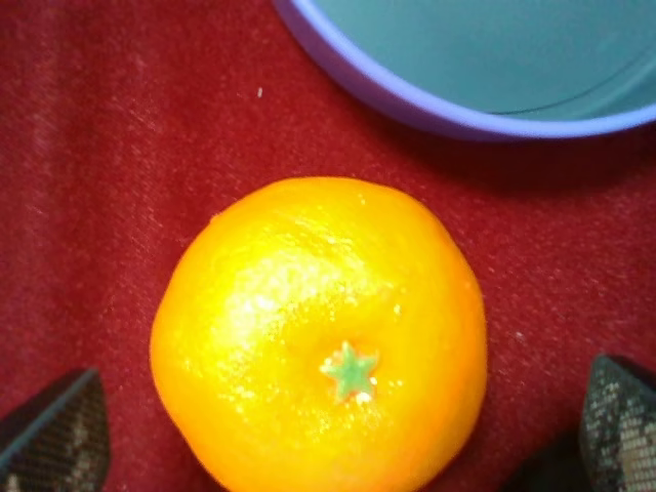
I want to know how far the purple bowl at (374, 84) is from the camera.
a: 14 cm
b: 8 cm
a
